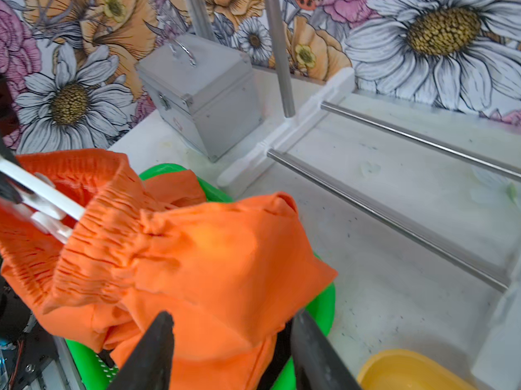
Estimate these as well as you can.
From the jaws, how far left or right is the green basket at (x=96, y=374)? It comes to 16 cm left.
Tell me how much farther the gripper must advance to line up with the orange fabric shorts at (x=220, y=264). 5 cm forward.
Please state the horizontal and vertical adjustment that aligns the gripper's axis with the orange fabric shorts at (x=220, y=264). Shift 1 cm left and 3 cm down.
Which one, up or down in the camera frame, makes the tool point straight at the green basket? Down, in the camera frame.
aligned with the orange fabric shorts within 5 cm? Yes.
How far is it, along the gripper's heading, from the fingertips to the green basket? 12 cm more.
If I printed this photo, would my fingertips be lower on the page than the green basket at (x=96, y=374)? No.
